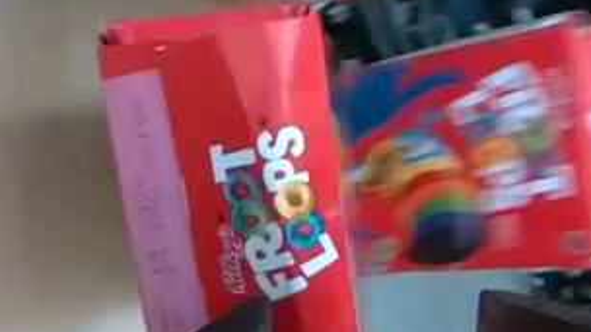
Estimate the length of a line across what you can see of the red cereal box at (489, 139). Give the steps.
True size ≈ 7.1 cm
Opposite edges: (475, 39), (508, 266)
Size in the image = √((508 − 475)² + (266 − 39)²) = 229 px
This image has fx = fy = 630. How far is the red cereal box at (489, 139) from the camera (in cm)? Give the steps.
Distance from the camera = focal length × true size ÷ size in the image = 630 × 7.1 ÷ 229 = 19.5 cm
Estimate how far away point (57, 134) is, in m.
0.171
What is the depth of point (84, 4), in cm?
17.6
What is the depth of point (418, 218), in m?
0.198
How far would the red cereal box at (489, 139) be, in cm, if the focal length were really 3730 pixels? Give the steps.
Distance from the camera = focal length × true size ÷ size in the image = 3730 × 7.1 ÷ 229 = 115.6 cm
